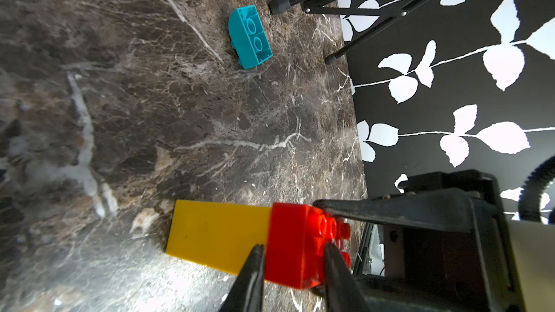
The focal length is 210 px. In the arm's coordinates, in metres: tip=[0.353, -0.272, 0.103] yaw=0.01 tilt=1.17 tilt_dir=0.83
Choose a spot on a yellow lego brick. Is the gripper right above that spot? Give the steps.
Yellow lego brick: pixel (216, 231)
Spot straight below the gripper: (290, 253)
Error right in the image ≈ -0.006 m
Error up in the image ≈ 0.006 m
Image right, in the arm's axes = (cos(yaw), sin(yaw)) = (cos(0.01), sin(0.01)) = (1.000, 0.010)
Image up, in the arm's axes = (-sin(yaw), cos(yaw)) = (-0.010, 1.000)
Move = error right × image right + error up × image up = -0.006 × (1.000, 0.010) + 0.006 × (-0.010, 1.000) = (-0.006, 0.006) m
Goal = tip + move = (0.353, -0.272) + (-0.006, 0.006) = (0.347, -0.266) m
Length of the move = √((-0.006)² + 0.006²) = 0.008 m
Lined up (within 0.02 m)? 0.008 < 0.02, so yes
